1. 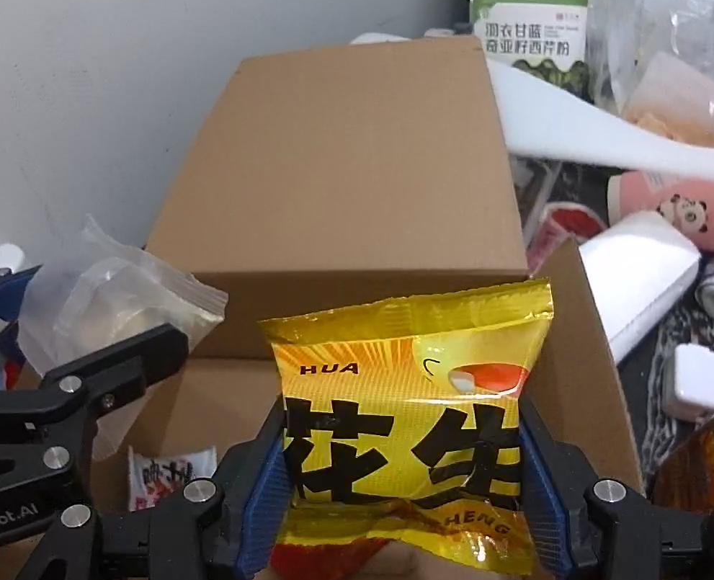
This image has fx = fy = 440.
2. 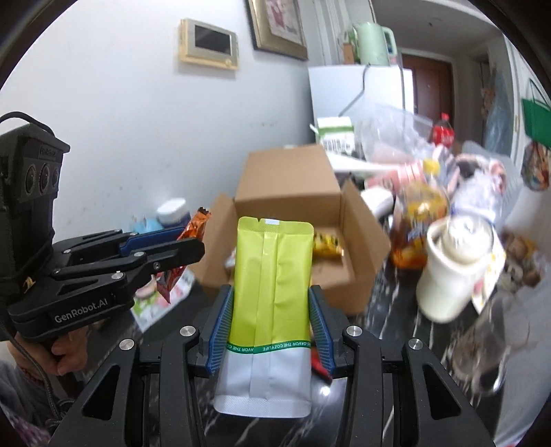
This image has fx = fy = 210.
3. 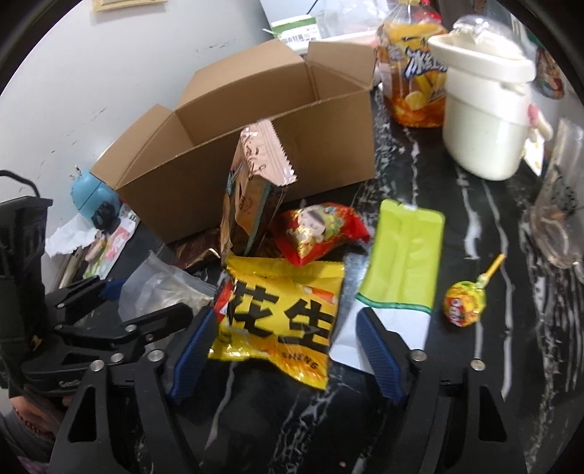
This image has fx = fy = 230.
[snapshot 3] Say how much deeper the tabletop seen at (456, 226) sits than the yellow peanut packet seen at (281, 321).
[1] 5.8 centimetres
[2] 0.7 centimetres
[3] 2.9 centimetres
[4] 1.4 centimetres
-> 3
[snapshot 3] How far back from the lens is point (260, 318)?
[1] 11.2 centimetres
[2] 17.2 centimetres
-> 1
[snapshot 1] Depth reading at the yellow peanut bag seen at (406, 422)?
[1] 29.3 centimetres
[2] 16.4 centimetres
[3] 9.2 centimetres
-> 3
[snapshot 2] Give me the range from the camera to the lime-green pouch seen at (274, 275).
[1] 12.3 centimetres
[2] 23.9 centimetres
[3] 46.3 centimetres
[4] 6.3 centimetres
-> 1
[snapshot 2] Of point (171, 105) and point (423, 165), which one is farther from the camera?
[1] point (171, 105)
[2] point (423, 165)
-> 1
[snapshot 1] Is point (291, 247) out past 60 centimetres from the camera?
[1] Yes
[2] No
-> 2
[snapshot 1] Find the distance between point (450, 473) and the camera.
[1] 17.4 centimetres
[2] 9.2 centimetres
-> 2
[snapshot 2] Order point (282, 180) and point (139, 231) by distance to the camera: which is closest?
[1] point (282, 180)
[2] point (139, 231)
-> 2
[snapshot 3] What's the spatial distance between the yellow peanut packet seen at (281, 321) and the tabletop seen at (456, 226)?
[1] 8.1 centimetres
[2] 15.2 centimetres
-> 2
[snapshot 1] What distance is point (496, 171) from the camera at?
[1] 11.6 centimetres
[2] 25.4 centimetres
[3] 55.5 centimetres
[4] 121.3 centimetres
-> 2
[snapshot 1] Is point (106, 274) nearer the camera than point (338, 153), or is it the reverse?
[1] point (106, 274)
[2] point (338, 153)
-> 1
